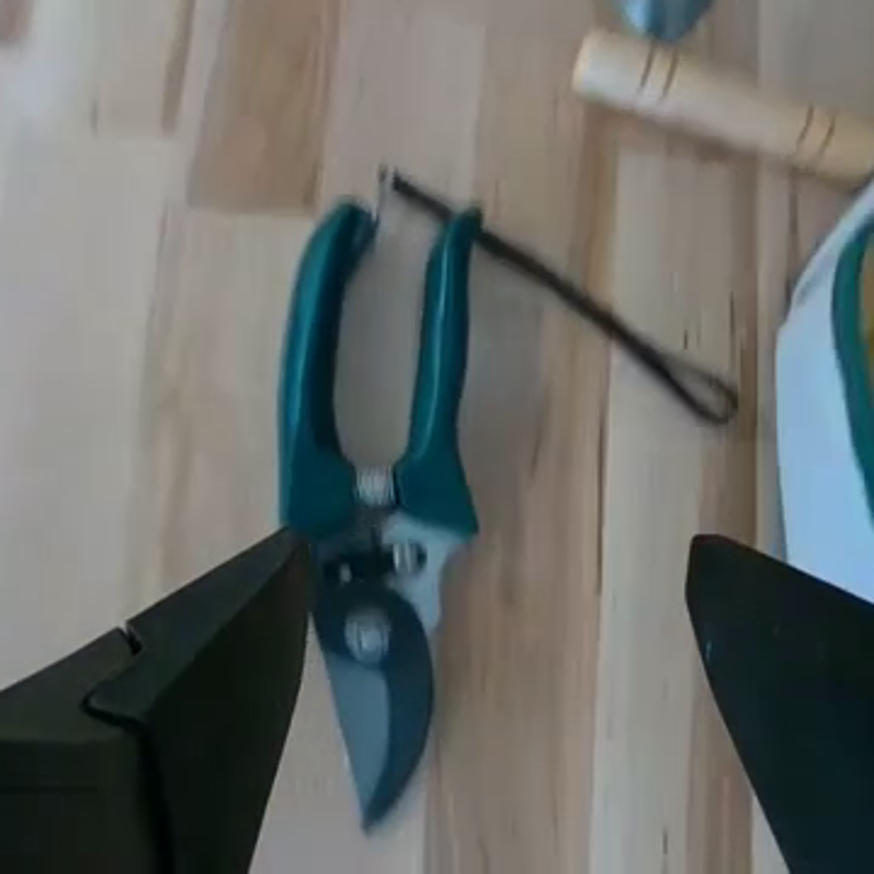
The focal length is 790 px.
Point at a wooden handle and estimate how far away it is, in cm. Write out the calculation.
Position in the image: (639, 76)
Endpoints: (721, 138), (741, 81)
Span in pixels = √((741 - 721)² + (138 - 81)²) = 60 px
True span ≈ 1.7 cm
Depth = focal length × true span / span in pixels = 790 × 1.7 / 60 = 22.4 cm
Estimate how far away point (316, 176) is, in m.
0.233
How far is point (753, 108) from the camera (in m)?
0.231
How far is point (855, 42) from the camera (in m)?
0.252
